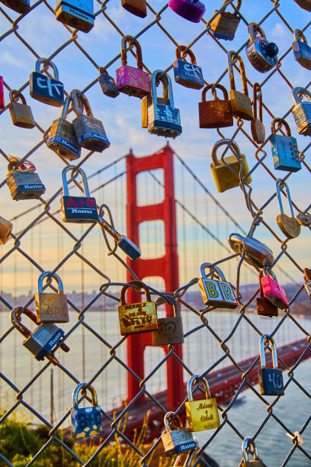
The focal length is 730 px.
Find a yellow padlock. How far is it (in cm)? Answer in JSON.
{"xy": [201, 408], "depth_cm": 69.3}
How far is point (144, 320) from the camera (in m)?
0.661
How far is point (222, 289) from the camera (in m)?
0.713
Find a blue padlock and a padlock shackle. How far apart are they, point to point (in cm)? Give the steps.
Blue padlock: pixel (284, 149), depth ≈ 82.1 cm
Padlock shackle: pixel (242, 72), depth ≈ 81.4 cm
Gap in the image plane ≈ 9.8 cm
Depth gap = 82.1 - 81.4 = 0.7 cm
Total distance = √(gap in the image plane² + depth gap²) = √(9.8² + 0.7²) = 9.8 cm
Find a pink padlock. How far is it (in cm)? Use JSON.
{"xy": [131, 73], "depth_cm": 69.9}
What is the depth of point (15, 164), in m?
0.669
